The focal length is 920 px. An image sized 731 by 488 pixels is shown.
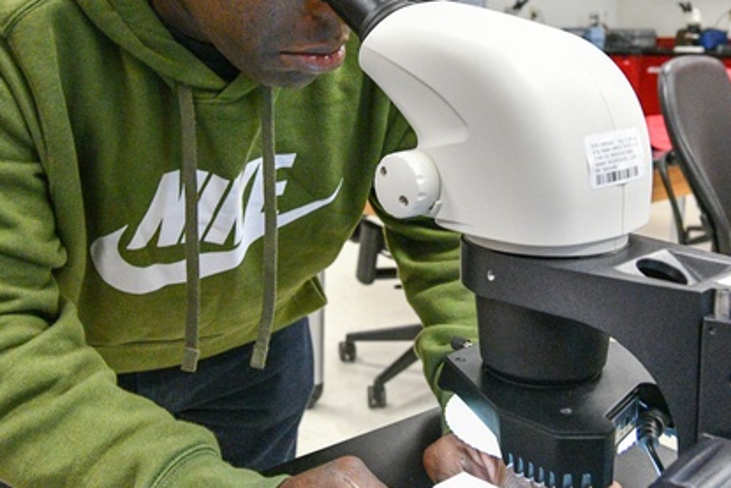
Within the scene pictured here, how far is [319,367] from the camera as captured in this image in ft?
8.73

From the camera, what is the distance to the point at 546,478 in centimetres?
44

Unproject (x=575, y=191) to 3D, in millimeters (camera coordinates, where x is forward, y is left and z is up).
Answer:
(411, -96, 24)

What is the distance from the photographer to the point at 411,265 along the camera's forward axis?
96cm

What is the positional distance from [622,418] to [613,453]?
17mm

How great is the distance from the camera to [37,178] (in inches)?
29.3

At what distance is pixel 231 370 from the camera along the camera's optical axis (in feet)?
3.75

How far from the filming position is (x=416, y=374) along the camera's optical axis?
281 cm

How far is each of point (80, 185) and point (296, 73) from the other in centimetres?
21

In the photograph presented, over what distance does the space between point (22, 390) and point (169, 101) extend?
33cm

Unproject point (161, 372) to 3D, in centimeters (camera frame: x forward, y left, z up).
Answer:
(106, 22, -14)

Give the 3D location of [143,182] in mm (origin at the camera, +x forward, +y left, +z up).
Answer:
(877, 196, 57)

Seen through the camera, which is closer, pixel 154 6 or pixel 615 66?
pixel 615 66

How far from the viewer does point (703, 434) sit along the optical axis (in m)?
0.41

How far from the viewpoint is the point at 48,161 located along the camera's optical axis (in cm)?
76

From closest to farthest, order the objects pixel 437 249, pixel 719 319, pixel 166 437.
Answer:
pixel 719 319
pixel 166 437
pixel 437 249

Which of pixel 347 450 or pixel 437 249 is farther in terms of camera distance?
pixel 437 249

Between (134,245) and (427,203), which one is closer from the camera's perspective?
(427,203)

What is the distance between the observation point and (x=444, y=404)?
577 millimetres

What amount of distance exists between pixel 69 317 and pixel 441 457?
292mm

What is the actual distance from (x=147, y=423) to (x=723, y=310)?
1.29 feet

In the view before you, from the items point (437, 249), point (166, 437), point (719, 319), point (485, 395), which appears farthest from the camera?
point (437, 249)

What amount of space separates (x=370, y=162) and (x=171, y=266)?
26 centimetres
